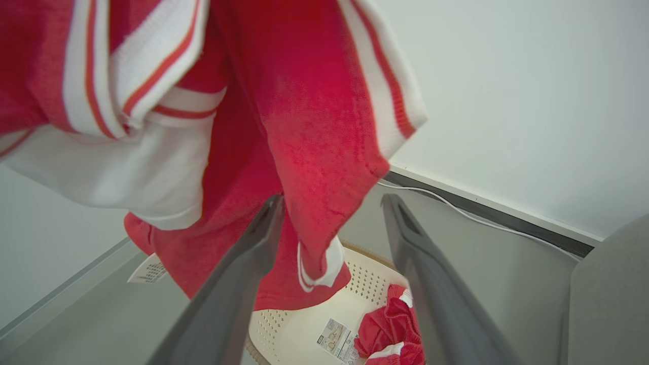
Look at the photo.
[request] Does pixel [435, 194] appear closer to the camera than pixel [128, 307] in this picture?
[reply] no
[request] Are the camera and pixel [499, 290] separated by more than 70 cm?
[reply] no
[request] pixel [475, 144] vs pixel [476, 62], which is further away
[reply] pixel [475, 144]
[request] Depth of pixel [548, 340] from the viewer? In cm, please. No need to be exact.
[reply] 44 cm
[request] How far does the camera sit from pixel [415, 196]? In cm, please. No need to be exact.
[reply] 69 cm
